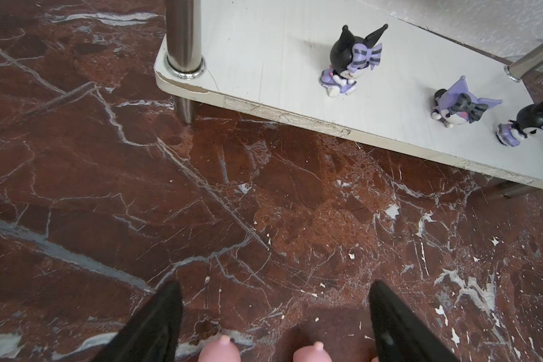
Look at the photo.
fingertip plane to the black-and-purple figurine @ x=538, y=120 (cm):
18
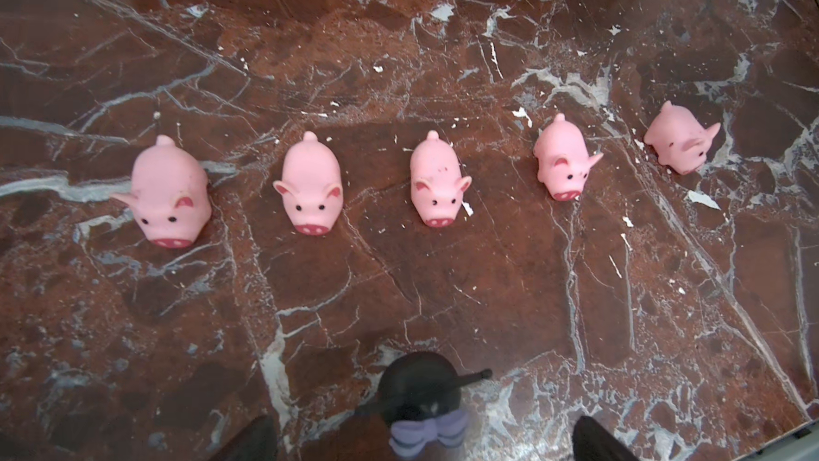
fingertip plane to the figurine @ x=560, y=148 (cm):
14
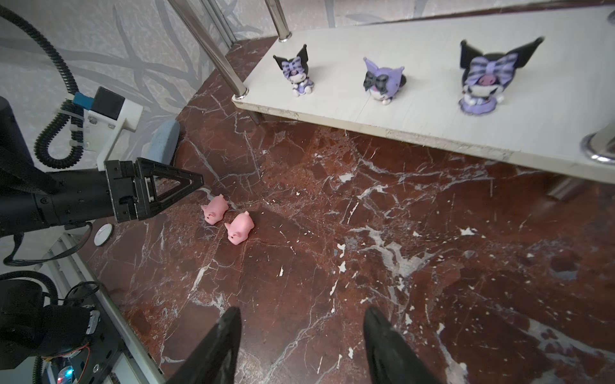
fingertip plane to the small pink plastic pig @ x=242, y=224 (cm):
21
